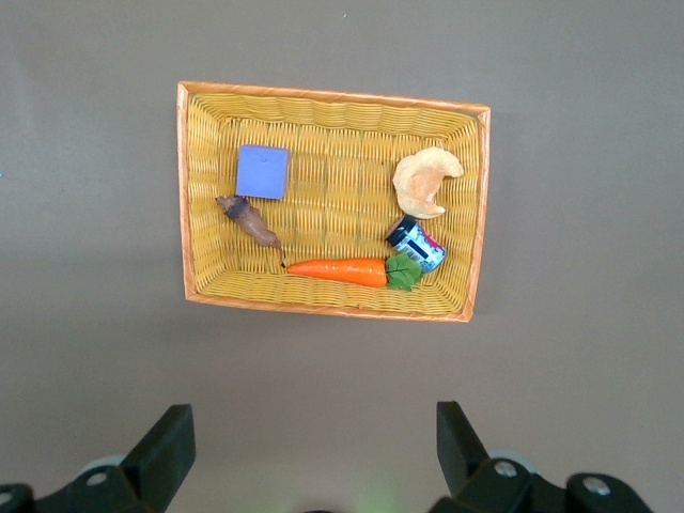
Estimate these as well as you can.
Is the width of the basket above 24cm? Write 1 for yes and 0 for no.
1
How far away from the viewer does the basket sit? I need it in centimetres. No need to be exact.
Approximately 58cm.
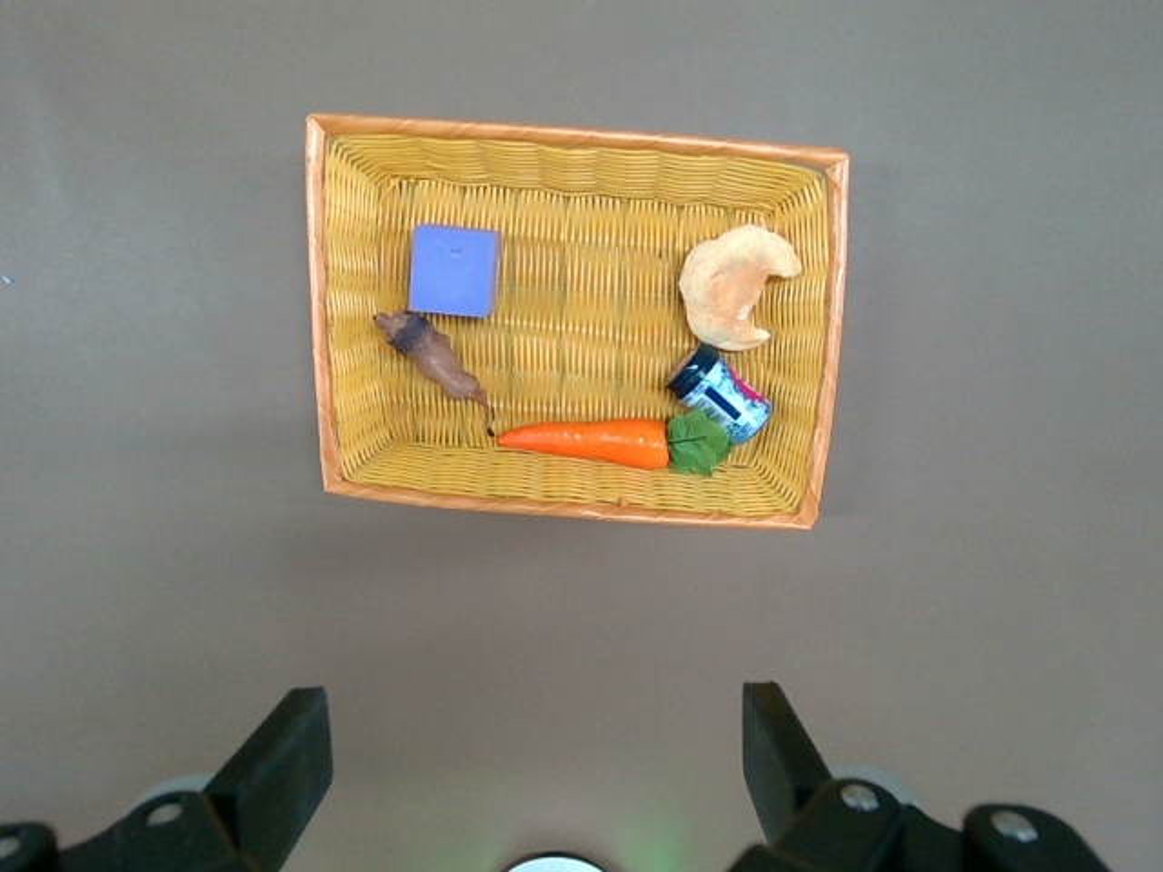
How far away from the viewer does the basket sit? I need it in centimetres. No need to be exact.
Approximately 57cm.
